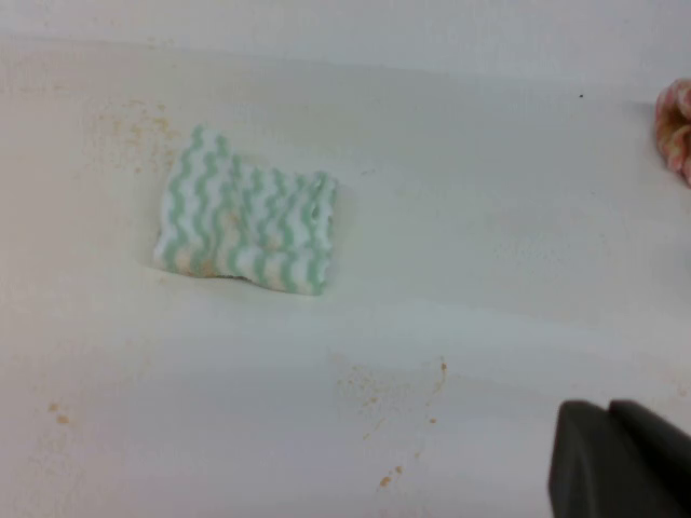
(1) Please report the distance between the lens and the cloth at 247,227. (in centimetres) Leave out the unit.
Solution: 37.6
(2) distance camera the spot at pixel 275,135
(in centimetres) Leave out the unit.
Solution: 45.8
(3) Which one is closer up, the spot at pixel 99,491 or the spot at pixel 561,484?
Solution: spot at pixel 561,484
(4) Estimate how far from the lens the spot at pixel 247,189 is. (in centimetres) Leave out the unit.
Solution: 40.4
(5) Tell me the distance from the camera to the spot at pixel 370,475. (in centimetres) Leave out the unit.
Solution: 26.6
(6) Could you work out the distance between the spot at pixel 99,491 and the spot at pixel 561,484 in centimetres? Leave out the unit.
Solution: 19.6
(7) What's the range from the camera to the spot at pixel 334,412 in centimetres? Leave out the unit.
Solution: 28.6
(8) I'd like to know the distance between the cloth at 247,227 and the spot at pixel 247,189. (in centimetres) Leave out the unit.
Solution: 3.8
